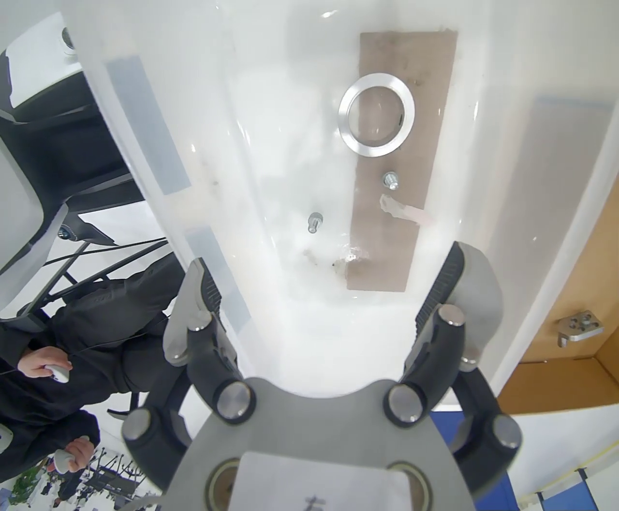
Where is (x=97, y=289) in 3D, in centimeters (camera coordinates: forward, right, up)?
(72.6, -75.5, -16.6)

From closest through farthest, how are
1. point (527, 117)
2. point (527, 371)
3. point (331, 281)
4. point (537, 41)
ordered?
point (537, 41), point (527, 117), point (331, 281), point (527, 371)

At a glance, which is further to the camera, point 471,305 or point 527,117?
point 527,117

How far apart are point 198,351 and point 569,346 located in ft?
1.40

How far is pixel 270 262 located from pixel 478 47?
0.763ft

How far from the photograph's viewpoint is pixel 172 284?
71.1 cm

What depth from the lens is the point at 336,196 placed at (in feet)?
0.66

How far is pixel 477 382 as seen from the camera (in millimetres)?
78

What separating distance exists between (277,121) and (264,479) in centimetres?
18.9

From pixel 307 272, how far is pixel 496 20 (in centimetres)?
23.6

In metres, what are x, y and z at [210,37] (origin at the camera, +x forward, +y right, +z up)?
(0.143, -0.072, 0.134)

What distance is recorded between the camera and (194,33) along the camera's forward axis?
0.14 metres

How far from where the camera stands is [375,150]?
0.545 feet

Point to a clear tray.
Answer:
(271, 144)

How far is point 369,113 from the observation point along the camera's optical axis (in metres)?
0.16

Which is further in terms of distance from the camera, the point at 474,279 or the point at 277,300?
the point at 277,300

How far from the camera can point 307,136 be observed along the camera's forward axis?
0.18m

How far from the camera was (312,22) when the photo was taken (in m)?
0.14
